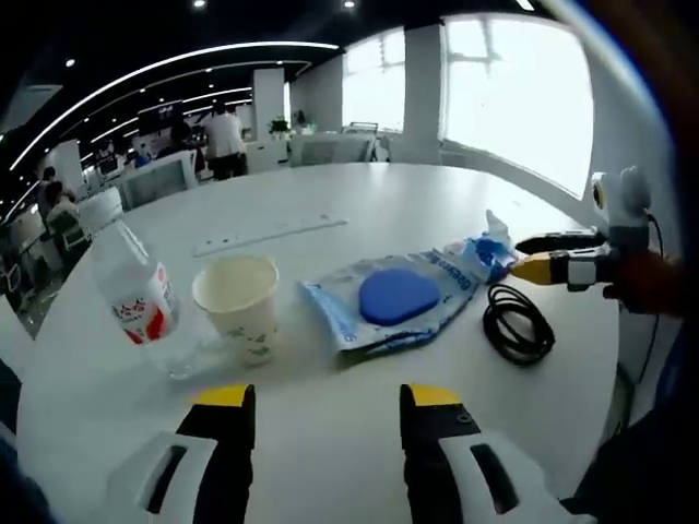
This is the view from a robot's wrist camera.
Of point (x=446, y=161) and point (x=299, y=372), the one nearer the lens is point (x=299, y=372).
Of point (x=326, y=255) and point (x=308, y=306), the one nearer the lens is point (x=308, y=306).
Of point (x=158, y=337) and point (x=430, y=394), the one nearer the lens is point (x=430, y=394).
